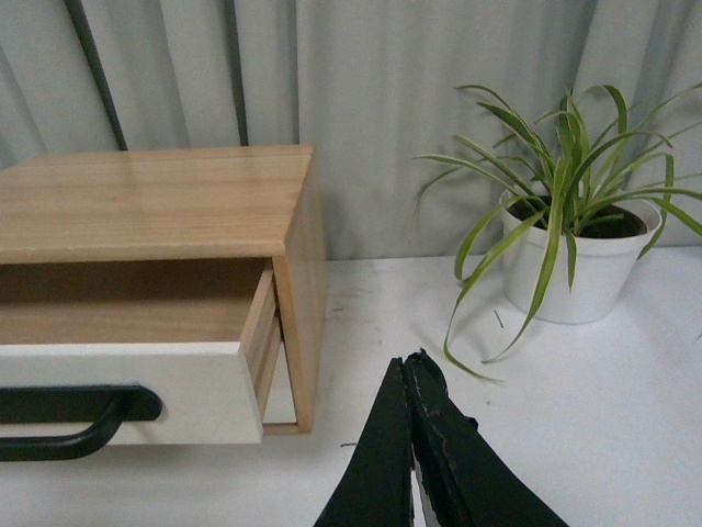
**Question:** How far does the point at column 349, row 154 lie from the point of view of this shot?
**Answer:** 597mm

**Question:** Any idea how far the point at column 362, row 234 is from the point at column 217, row 208?
**Answer:** 336mm

**Question:** Estimate how far from the lens the point at column 154, row 73 is.
**Answer:** 528mm

**Question:** I need the depth offset of the point at column 501, row 33 relative to the point at column 661, row 484, please.
**Answer:** 152mm

**Question:** Find out if the point at column 217, row 208 is farther than 810mm from the camera
(Y/N)
**Answer:** N

**Question:** Tell me the distance from the camera to the point at column 362, row 234.
**Answer:** 677mm

**Question:** What's the spatial distance between the point at column 501, row 33 and the point at column 22, row 124?
**Answer:** 615mm

**Question:** Less than 1300mm from the camera: is that where the point at column 22, row 124 is? (Y/N)
**Answer:** Y

